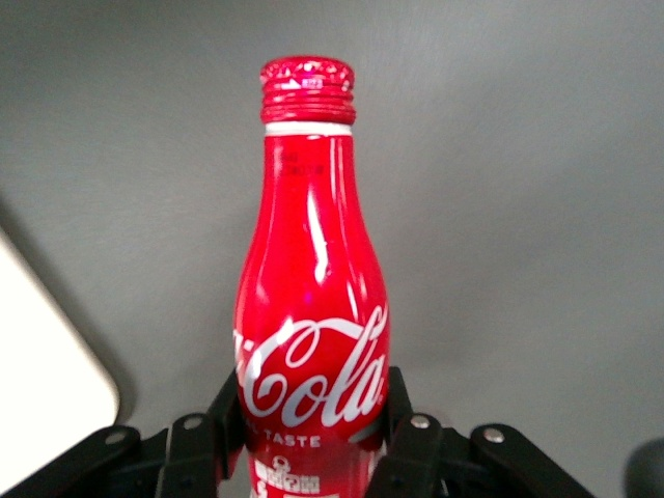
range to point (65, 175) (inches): 10.0
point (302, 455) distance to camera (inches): 4.5
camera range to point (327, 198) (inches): 4.3
